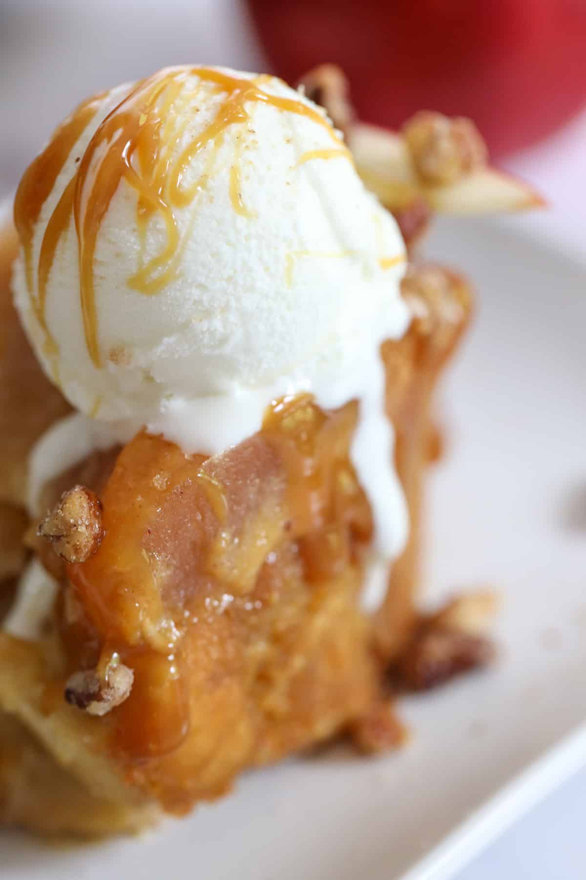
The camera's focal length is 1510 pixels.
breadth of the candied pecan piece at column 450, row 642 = 1.0 centimetres
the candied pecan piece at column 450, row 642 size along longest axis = 1.9 centimetres
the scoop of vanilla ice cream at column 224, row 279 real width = 5.3 centimetres
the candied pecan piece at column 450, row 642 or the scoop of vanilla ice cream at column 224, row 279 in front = The scoop of vanilla ice cream
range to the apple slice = 23.4 centimetres
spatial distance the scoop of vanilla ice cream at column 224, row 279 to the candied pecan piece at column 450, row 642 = 7.4 centimetres
